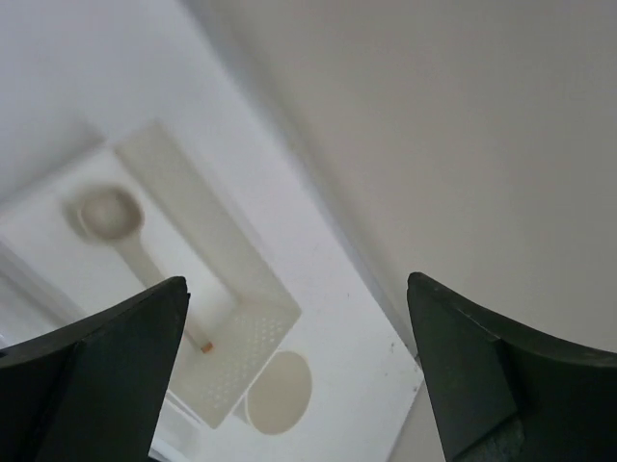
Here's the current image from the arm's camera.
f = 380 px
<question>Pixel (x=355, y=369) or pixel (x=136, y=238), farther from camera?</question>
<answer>pixel (x=355, y=369)</answer>
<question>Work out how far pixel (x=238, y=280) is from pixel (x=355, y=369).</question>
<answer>249 mm</answer>
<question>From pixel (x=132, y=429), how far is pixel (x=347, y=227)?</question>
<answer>438 mm</answer>
